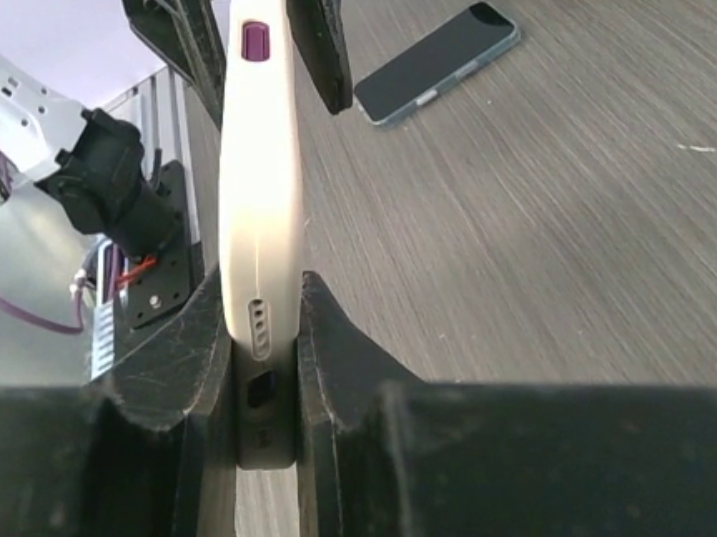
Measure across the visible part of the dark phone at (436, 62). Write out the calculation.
Physical size ≈ 14.6 cm
Edges: (365, 110), (504, 17)
Apparent size = sqrt((504 - 365)^2 + (110 - 17)^2) = 167 px
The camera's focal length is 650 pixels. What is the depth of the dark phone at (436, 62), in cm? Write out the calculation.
Depth = focal length * physical size / apparent size = 650 * 14.6 / 167 = 56.8 cm
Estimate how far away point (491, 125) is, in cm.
51.6
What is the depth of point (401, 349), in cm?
44.0
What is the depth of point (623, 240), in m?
0.403
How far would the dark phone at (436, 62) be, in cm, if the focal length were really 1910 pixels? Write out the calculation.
Depth = focal length * physical size / apparent size = 1910 * 14.6 / 167 = 167.0 cm
